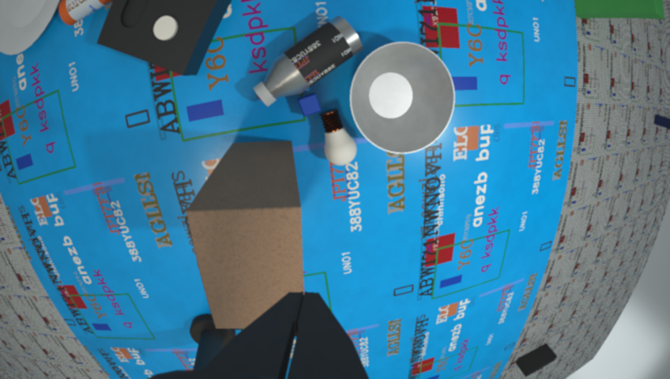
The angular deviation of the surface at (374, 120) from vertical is 39°.
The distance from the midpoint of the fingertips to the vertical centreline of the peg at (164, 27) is 21.3 centimeters.
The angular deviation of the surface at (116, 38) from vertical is 90°.
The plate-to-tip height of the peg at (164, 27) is 0.6 centimeters.
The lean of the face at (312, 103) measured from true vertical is 89°.
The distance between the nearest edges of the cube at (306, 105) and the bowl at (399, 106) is 4.5 centimeters.
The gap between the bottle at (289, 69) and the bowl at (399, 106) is 1.8 centimeters.
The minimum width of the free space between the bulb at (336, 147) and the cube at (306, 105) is 0.4 centimeters.
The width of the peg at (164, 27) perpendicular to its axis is 2.8 centimeters.
